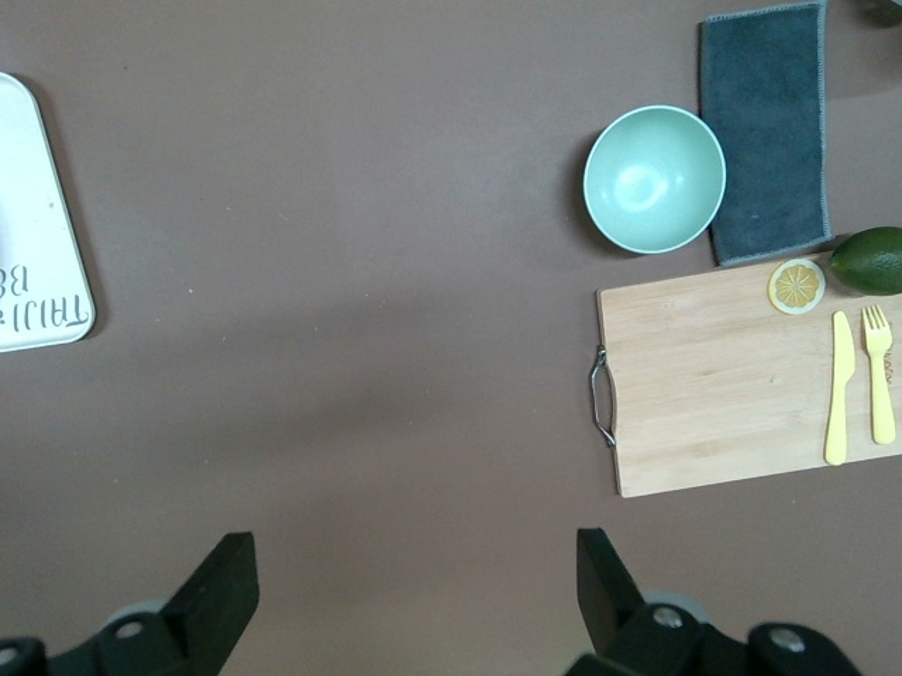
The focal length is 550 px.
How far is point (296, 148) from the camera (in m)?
0.545
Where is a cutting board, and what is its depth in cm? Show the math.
Position in the image: (722, 379)
Opposite edges: (745, 267), (769, 473)
Span in pixels = √((769 - 745)² + (473 - 267)²) = 207 px
True span ≈ 23.4 cm
Depth = focal length · true span / span in pixels = 550 · 23.4 / 207 = 62.2 cm
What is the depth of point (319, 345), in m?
0.582
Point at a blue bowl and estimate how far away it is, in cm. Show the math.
Position in the image: (656, 168)
Opposite edges: (654, 106), (654, 252)
Span in pixels = 252 - 106 = 146 px
True span ≈ 13.4 cm
Depth = focal length · true span / span in pixels = 550 · 13.4 / 146 = 50.5 cm
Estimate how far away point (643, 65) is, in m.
0.536
